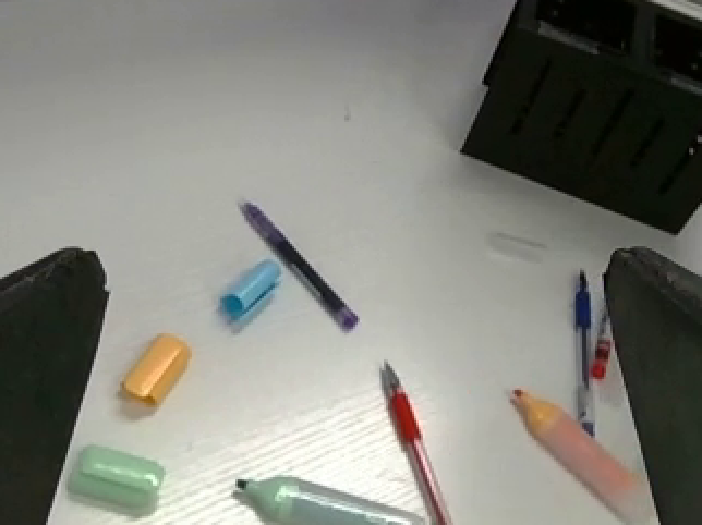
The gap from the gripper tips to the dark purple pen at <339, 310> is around 39.4 cm.
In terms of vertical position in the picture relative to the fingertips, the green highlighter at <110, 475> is further down.
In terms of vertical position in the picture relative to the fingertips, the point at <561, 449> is further down.
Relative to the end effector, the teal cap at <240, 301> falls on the left.
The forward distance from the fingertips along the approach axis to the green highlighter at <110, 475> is 6.6 cm.
